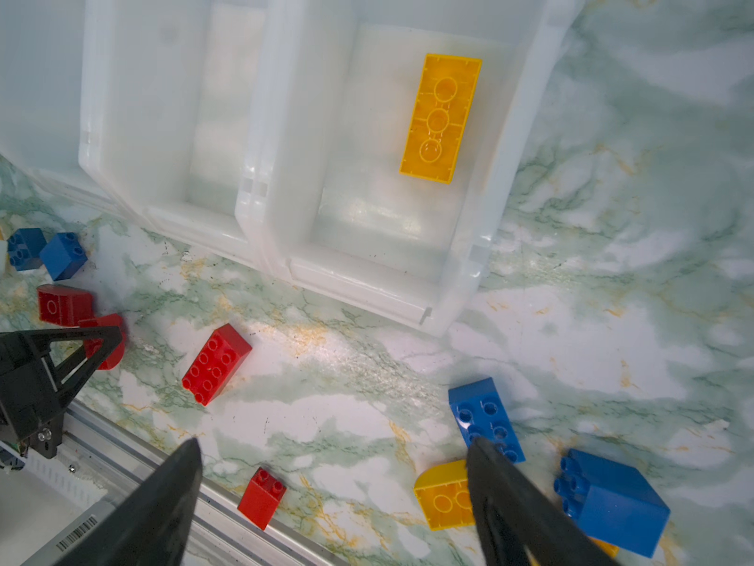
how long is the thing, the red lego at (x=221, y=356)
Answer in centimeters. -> 6.6 cm
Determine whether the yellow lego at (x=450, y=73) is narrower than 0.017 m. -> No
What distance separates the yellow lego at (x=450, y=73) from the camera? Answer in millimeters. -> 182 mm
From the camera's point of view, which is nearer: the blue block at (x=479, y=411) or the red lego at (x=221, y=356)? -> The blue block
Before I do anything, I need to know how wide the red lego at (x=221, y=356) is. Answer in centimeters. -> 3.3 cm
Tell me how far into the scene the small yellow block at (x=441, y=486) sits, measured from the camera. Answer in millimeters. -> 224 mm
